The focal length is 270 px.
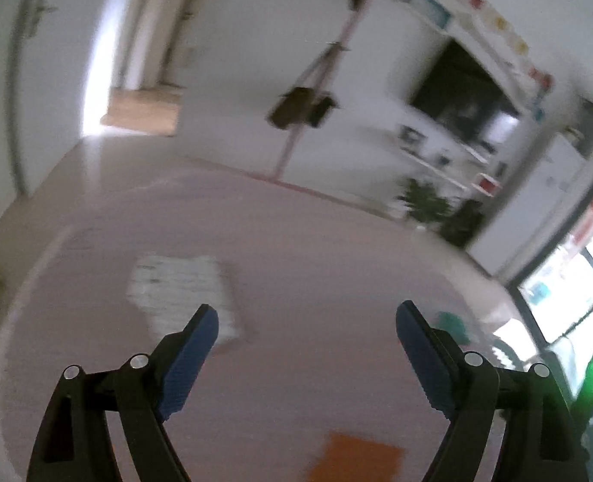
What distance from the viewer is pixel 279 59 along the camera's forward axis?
1.261 metres

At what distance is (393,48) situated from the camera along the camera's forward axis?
1232mm

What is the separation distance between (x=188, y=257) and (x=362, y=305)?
7.43 inches

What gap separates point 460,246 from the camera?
2.490m

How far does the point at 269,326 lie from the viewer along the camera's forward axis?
0.726 ft

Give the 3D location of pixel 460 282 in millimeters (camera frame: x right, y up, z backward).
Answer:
(1419, -368, -1965)

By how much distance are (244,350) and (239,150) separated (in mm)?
1644

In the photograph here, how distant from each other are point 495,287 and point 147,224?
3112 millimetres

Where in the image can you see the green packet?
(450, 325)

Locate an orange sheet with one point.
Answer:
(351, 469)

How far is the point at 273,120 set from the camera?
49.62 inches

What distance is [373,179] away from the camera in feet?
6.376

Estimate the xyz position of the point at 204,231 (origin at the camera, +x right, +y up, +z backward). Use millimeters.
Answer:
(-97, 10, -268)

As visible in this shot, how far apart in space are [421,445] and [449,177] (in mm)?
2301

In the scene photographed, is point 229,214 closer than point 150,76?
Yes

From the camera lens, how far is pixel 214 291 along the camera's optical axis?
0.735 feet

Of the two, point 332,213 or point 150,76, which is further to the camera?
point 150,76

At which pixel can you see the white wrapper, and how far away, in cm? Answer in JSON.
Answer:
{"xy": [179, 286], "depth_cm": 21.1}

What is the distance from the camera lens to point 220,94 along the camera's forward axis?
137.4 centimetres
